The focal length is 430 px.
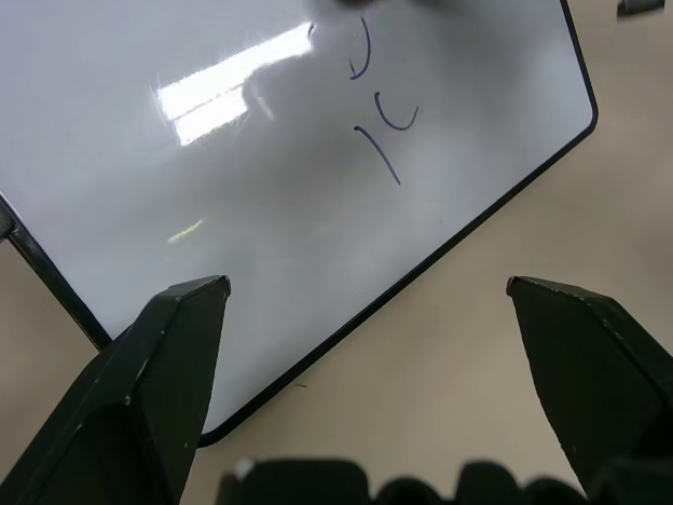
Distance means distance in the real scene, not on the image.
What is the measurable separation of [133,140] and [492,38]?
17.5cm

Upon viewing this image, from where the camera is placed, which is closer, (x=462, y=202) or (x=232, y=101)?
(x=232, y=101)

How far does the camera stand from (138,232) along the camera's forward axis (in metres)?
0.137

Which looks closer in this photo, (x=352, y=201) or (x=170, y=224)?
(x=170, y=224)

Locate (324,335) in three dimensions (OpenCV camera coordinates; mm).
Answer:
(-5, 33, 169)

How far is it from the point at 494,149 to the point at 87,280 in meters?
0.187

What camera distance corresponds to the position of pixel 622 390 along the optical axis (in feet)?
0.215

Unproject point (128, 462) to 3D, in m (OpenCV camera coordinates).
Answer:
(-0.030, 0.031, 0.061)

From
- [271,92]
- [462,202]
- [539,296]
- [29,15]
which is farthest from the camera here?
[462,202]

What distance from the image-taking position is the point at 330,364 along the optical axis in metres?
0.178

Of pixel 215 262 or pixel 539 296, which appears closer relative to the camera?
pixel 539 296

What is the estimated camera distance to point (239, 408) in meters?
0.154

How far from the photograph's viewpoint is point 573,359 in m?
0.078

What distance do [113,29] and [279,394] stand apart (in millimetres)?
141

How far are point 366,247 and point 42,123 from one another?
11.9cm

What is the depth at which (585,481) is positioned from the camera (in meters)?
0.073

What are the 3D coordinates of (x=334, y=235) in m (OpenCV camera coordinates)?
(-0.001, -0.007, 0.172)

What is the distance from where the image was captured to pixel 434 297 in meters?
0.200

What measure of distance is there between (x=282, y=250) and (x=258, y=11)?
0.291 feet

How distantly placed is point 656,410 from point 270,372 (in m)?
0.124

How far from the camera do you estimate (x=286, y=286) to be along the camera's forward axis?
162 millimetres

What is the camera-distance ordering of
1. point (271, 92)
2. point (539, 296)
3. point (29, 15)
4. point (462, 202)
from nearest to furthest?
point (539, 296), point (29, 15), point (271, 92), point (462, 202)

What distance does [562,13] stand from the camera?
23.3cm
